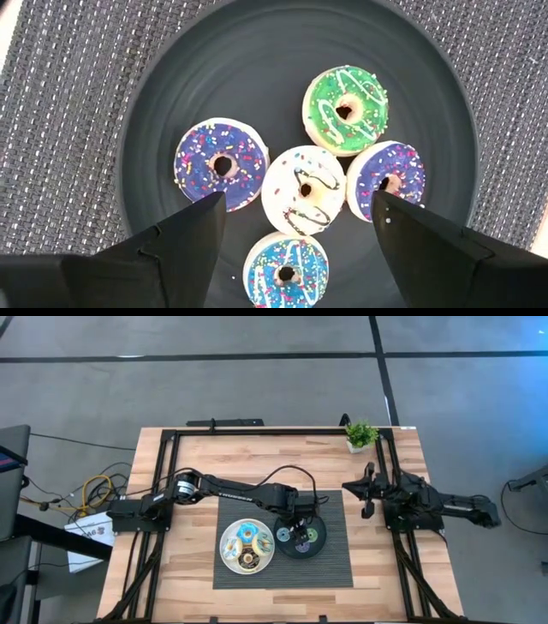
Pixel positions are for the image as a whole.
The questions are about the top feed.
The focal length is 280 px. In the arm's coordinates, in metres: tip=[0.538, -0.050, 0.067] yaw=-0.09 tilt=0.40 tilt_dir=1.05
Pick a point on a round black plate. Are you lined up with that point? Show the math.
Round black plate: pixel (445, 102)
Going straight down, the gripper lands at: (282, 194)
Gap right in the picture ~ 0.098 m
Gap up in the picture ~ 0.052 m
Picture right, in the arm's axes = (cos(yaw), sin(yaw)) = (cos(-0.09), sin(-0.09)) = (0.996, -0.090)
Picture up, in the arm's axes = (-sin(yaw), cos(yaw)) = (0.090, 0.996)
Move = gap right * picture right + gap up * picture up = 0.098 * (0.996, -0.090) + 0.052 * (0.090, 0.996) = (0.102, 0.043) m
Target = tip + move = (0.538, -0.050) + (0.102, 0.043) = (0.640, -0.007) m
Length of the move = sqrt(0.102**2 + 0.043**2) = 0.111 m
Lined up (within 0.02 m)? 0.111 >= 0.02, so no
